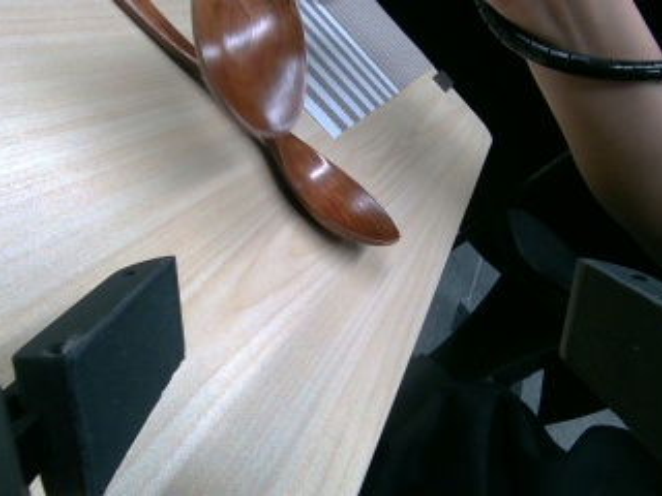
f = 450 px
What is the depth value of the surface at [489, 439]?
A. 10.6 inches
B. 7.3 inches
A. 10.6 inches
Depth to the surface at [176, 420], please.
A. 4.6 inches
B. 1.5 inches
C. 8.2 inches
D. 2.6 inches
A. 4.6 inches
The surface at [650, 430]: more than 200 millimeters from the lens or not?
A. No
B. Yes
A. No
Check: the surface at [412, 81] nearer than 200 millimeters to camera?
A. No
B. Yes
A. No
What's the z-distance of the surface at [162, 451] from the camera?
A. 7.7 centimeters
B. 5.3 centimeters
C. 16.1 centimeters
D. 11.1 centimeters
D. 11.1 centimeters
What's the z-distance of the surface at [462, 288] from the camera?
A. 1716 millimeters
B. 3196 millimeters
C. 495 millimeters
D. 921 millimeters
A. 1716 millimeters
